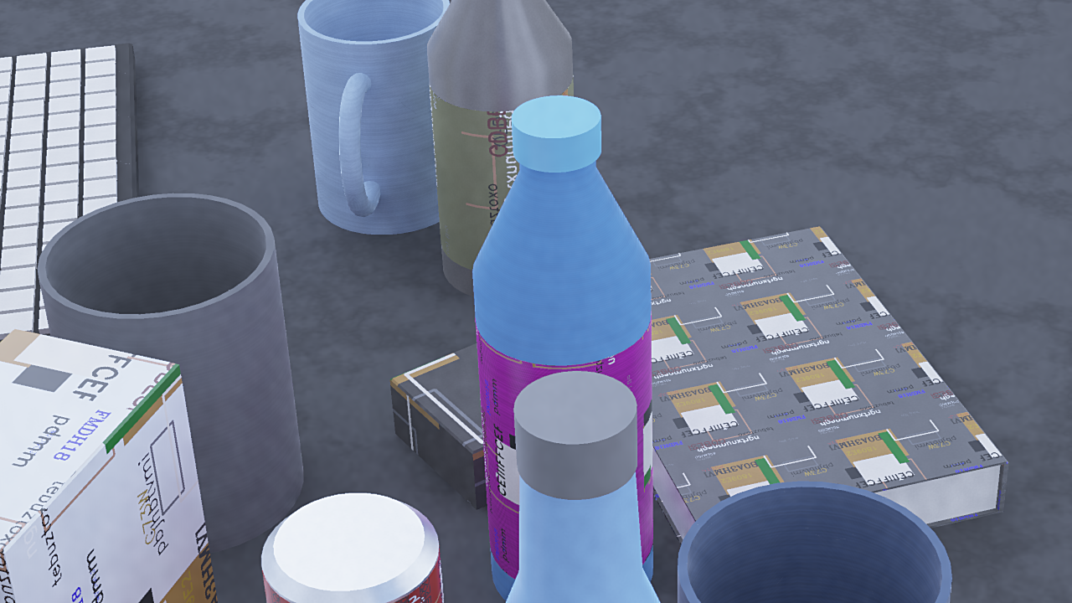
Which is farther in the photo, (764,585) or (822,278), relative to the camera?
(822,278)

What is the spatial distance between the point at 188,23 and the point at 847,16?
0.386 m

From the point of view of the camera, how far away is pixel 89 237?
823 millimetres

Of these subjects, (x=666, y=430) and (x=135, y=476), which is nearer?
(x=135, y=476)

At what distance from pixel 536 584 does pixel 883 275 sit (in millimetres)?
484

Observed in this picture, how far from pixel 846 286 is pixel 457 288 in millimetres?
183

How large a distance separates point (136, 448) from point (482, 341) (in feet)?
0.476

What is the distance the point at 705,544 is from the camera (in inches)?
26.58

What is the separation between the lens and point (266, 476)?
2.692 feet

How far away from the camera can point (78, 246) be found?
82.0cm

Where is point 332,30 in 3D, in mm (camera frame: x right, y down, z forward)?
(-100, -134, 1023)

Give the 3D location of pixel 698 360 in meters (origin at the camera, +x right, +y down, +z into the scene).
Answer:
(0.068, 0.025, 0.875)

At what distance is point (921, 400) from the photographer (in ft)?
2.774

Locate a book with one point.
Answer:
(801,388)

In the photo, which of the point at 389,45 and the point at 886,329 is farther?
the point at 389,45

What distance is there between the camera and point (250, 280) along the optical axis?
77.7 cm

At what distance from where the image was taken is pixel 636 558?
0.524m

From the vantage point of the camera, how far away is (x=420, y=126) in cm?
99.2
